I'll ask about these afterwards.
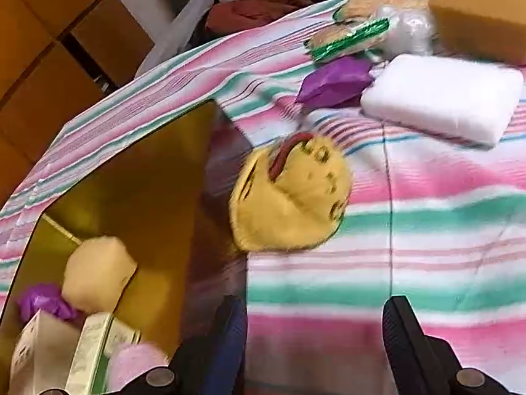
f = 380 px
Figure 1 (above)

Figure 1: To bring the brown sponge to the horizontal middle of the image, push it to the left.
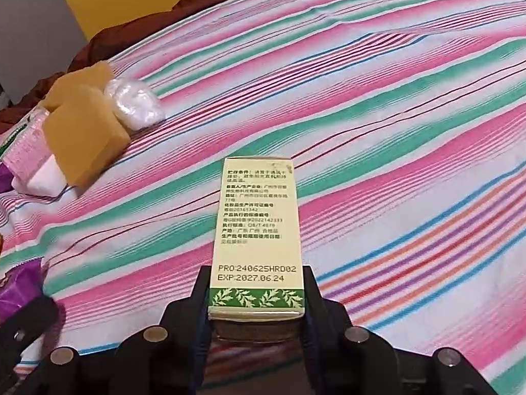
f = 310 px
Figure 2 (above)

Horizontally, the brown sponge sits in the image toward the left.
